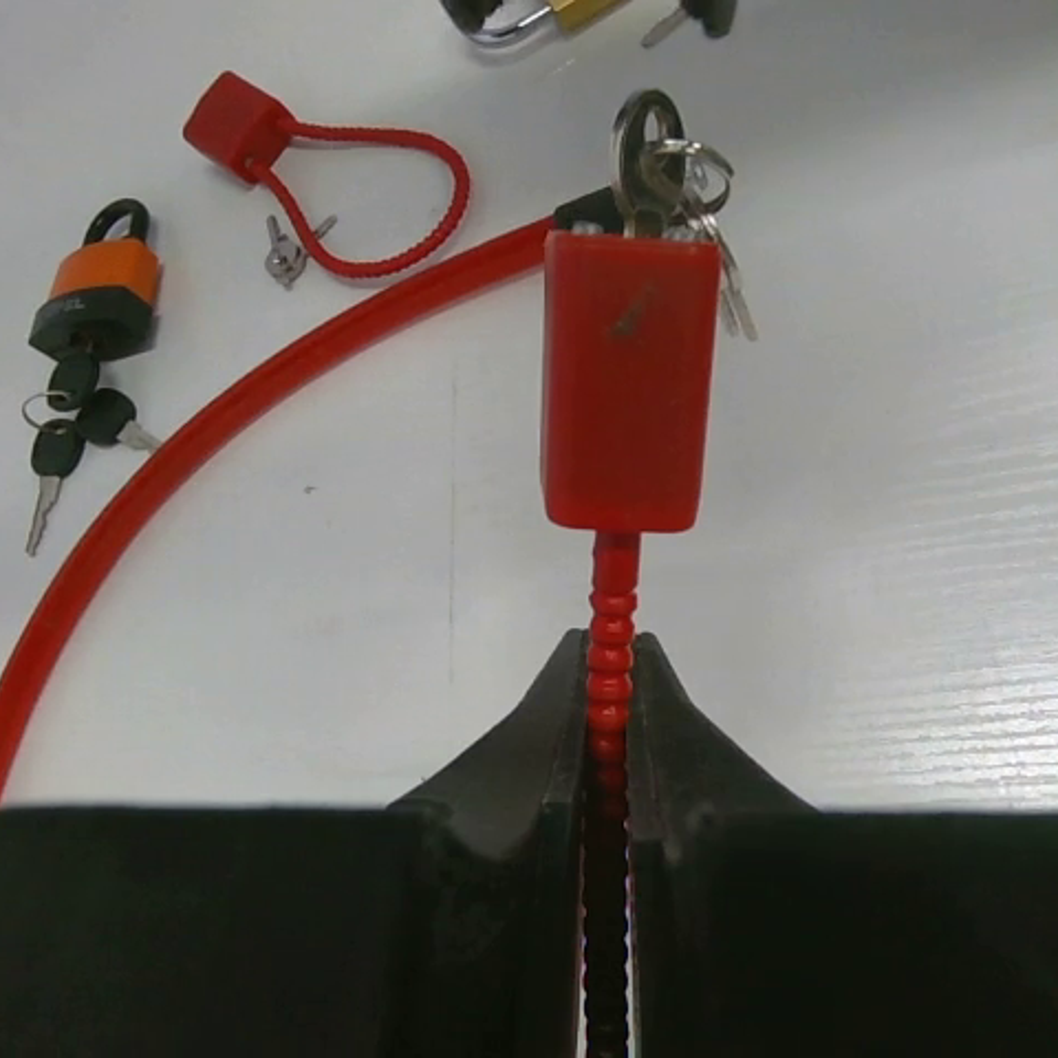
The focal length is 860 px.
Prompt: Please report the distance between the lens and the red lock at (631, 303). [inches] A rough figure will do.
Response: approximately 3 in

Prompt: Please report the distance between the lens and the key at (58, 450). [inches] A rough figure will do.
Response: approximately 13 in

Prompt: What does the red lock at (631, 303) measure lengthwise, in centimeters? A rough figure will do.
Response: approximately 3 cm

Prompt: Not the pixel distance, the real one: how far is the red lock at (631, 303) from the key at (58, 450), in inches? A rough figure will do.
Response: approximately 13 in

